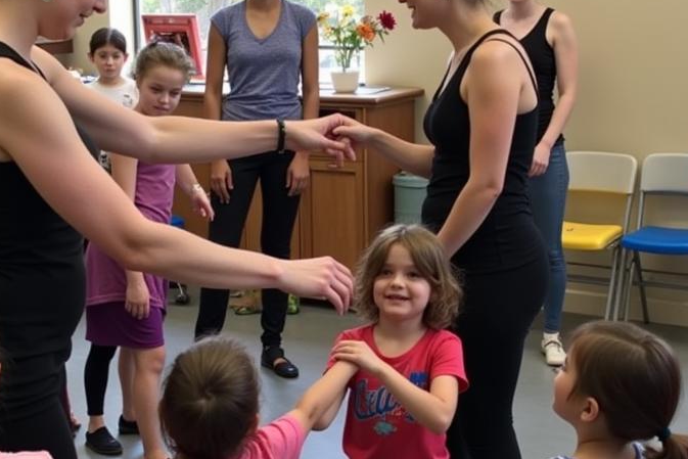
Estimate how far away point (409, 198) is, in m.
5.375
